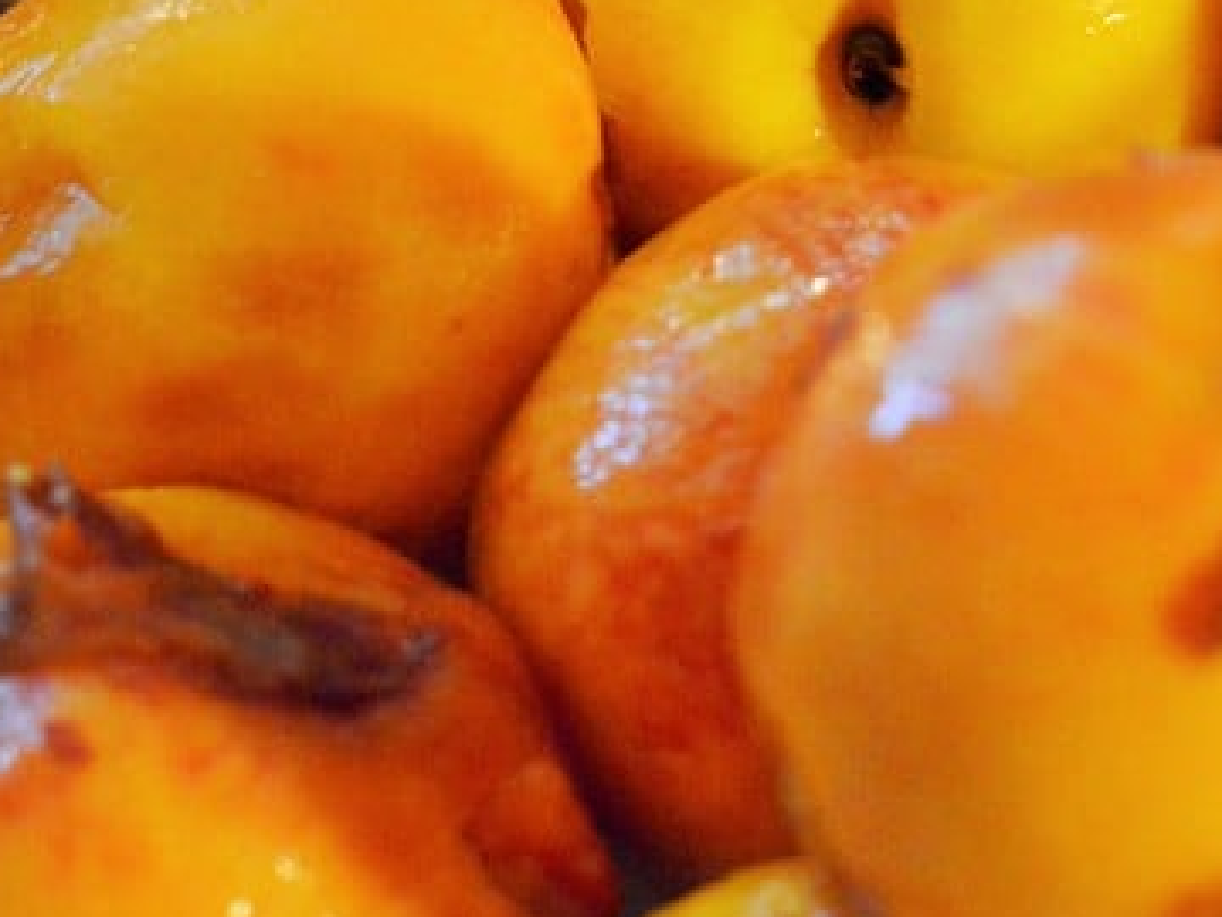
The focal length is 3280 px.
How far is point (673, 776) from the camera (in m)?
0.281
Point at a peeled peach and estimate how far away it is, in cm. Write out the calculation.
Pixel: (680, 487)
Edge pixels: (599, 799), (768, 174)
Apparent span = √((768 − 599)² + (799 − 174)²) = 647 px
Actual span ≈ 5.6 cm
Distance = focal length × actual span / apparent span = 3280 × 5.6 / 647 = 28.4 cm
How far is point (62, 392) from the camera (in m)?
0.298
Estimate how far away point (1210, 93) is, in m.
0.338
